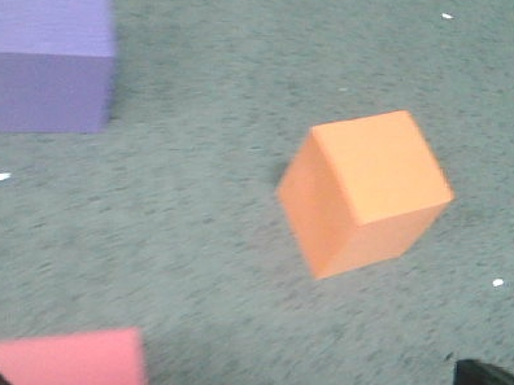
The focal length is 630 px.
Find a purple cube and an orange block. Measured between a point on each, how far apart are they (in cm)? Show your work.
Purple cube: at (48, 52), depth ≈ 30.8 cm
Orange block: at (364, 188), depth ≈ 31.6 cm
Offset across the image ≈ 16.7 cm
Depth offset = 31.6 - 30.8 = 0.8 cm
Total distance = √(offset across the image² + depth offset²) = √(16.7² + 0.8²) = 16.7 cm
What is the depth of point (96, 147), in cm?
36.2
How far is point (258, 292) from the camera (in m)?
0.344
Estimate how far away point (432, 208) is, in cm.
32.4
